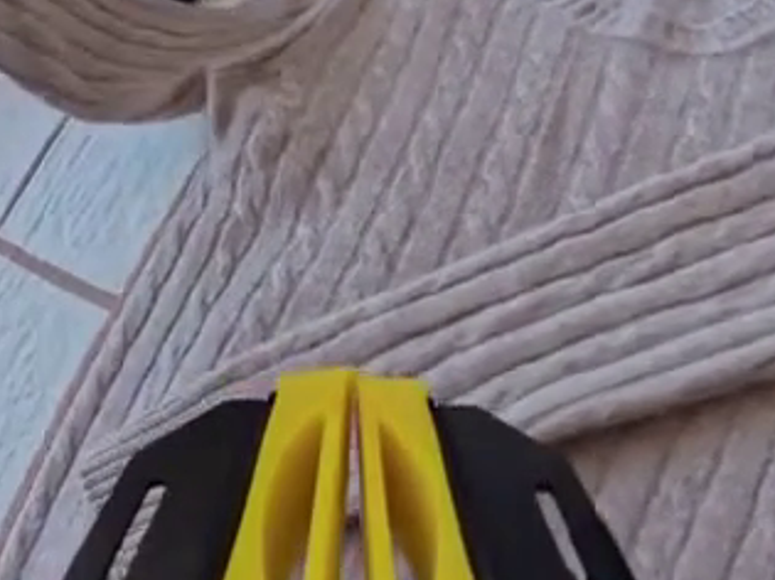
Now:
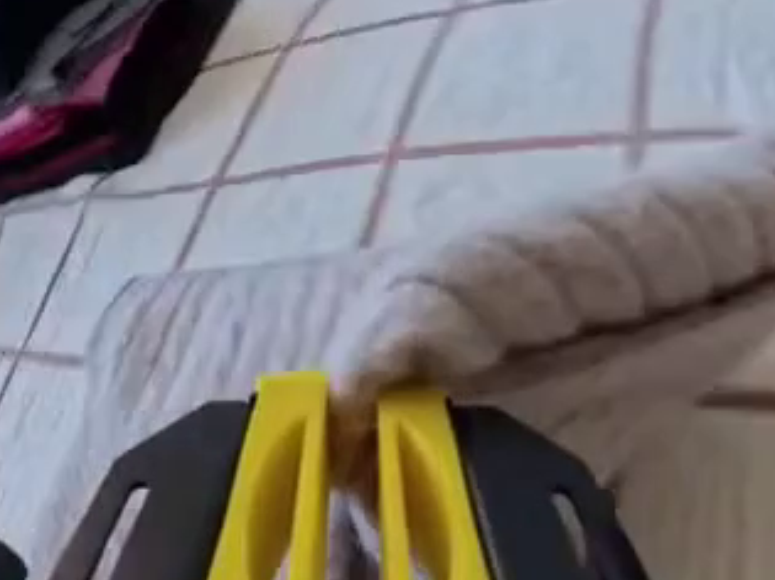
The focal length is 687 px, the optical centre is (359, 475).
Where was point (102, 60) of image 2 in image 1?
out of view
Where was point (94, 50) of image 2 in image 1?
out of view
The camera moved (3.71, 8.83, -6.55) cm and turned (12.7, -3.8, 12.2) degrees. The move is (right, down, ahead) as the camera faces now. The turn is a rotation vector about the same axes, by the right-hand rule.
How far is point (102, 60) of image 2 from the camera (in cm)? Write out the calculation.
Same point in image 1: out of view, so can't triangulate
Estimated depth ≈ 54.2 cm
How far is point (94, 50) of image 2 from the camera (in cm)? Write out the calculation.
Same point in image 1: out of view, so can't triangulate
Estimated depth ≈ 53.1 cm
